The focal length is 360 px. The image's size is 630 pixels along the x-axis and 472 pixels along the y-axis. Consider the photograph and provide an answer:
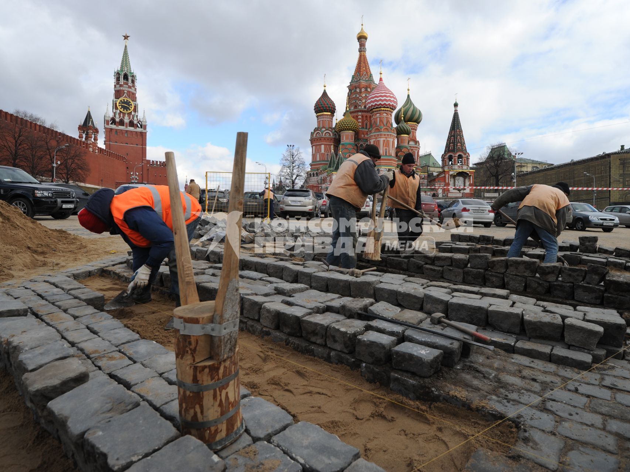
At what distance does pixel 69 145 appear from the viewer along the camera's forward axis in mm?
35959

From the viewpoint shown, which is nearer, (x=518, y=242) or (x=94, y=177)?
(x=518, y=242)

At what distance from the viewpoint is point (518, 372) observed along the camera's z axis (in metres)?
2.48

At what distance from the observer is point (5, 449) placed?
6.11 feet

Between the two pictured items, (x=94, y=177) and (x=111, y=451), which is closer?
(x=111, y=451)

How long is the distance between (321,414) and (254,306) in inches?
59.4

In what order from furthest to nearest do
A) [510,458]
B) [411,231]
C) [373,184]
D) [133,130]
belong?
1. [133,130]
2. [411,231]
3. [373,184]
4. [510,458]

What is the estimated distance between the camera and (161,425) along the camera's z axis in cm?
161

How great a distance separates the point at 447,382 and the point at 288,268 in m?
2.70

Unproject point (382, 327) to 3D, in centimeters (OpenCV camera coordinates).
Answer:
(53, 72, 279)

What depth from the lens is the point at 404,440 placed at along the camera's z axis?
1.92m

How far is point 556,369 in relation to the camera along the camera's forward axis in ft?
8.27

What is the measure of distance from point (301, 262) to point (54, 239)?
561 cm

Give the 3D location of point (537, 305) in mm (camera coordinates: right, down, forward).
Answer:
(2111, 656, 3296)

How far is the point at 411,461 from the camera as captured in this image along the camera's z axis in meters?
1.75

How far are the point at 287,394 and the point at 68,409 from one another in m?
1.17

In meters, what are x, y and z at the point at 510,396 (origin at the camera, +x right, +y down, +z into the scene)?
(1.23, 1.00, 2.19)

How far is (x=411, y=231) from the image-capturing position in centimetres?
629

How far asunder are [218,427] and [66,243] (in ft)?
26.4

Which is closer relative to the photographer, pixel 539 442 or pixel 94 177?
pixel 539 442

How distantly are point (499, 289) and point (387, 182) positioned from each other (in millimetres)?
2174

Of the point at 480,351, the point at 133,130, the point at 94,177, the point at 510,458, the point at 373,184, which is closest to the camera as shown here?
the point at 510,458

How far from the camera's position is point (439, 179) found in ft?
146
